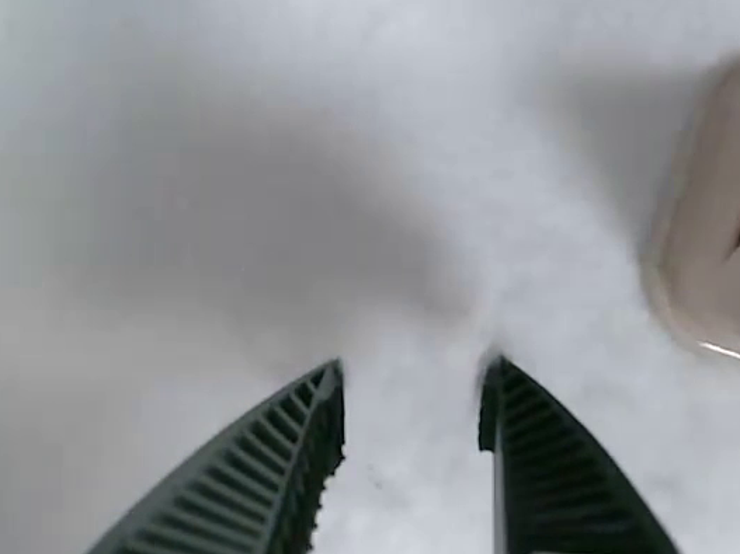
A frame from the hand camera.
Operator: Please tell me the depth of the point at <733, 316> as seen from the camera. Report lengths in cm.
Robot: Approx. 11.7 cm
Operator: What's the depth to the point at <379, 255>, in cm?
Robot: Approx. 15.4 cm
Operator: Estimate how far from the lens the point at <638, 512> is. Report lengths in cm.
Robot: Approx. 8.7 cm
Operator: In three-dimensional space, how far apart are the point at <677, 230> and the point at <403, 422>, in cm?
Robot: Approx. 7.8 cm
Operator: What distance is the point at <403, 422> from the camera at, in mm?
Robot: Approx. 159 mm
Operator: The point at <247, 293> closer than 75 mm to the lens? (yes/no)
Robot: No
